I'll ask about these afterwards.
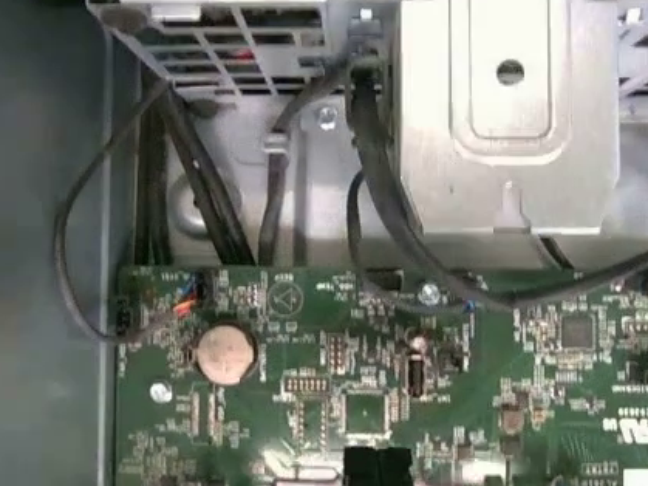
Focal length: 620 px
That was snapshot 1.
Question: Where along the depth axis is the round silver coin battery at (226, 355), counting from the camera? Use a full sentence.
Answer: The depth of the round silver coin battery at (226, 355) is 21.2 cm.

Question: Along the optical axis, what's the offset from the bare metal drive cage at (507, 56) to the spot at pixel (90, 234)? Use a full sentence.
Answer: The spot at pixel (90, 234) sits deeper in the scene than the bare metal drive cage at (507, 56), by 6.8 cm.

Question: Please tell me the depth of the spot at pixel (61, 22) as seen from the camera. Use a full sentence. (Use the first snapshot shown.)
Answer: The camera sees the spot at pixel (61, 22) at a depth of 18.0 cm.

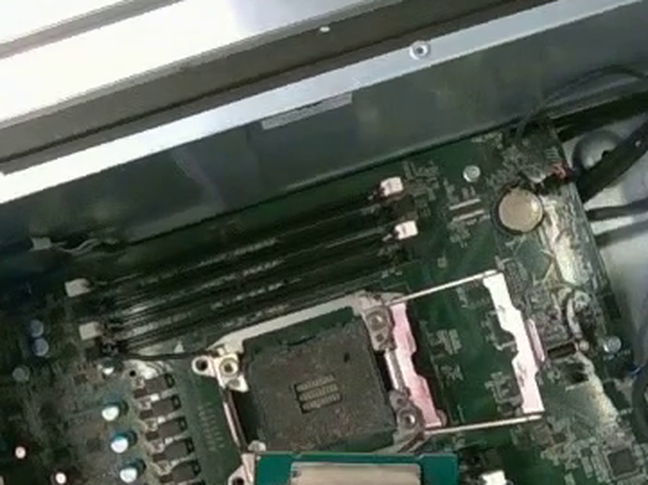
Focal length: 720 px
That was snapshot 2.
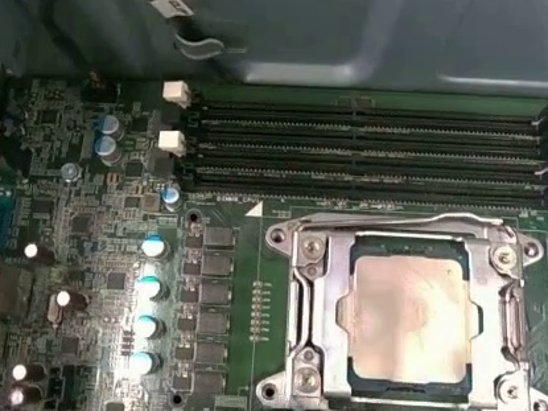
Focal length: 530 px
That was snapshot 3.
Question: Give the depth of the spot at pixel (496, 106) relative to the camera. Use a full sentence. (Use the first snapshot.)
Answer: The photo places the spot at pixel (496, 106) at a depth of 13.4 cm.

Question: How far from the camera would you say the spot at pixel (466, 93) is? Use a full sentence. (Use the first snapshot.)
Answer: Measured from the camera, the spot at pixel (466, 93) is 13.5 cm away.

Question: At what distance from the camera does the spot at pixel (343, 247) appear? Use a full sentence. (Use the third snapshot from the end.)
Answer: The photo places the spot at pixel (343, 247) at a depth of 23.1 cm.

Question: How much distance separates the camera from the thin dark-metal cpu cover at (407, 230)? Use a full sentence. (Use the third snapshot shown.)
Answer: The camera is separated from the thin dark-metal cpu cover at (407, 230) by 19.4 cm.

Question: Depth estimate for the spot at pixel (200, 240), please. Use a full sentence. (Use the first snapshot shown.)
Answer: The distance between the lens and the spot at pixel (200, 240) is 23.5 cm.

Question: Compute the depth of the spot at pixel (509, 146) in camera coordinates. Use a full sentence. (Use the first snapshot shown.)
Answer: Measured from the camera, the spot at pixel (509, 146) is 13.4 cm away.

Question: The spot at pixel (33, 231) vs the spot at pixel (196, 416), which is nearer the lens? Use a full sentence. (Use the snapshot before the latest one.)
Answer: Of the spot at pixel (33, 231) and the spot at pixel (196, 416), the shallower in depth is the spot at pixel (33, 231).

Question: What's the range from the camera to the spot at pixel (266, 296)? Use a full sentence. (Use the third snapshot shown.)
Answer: The distance between the lens and the spot at pixel (266, 296) is 18.9 cm.

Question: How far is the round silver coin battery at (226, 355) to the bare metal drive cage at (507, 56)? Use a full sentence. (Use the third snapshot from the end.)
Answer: Measured point to point, the round silver coin battery at (226, 355) and the bare metal drive cage at (507, 56) are 13.4 cm apart.

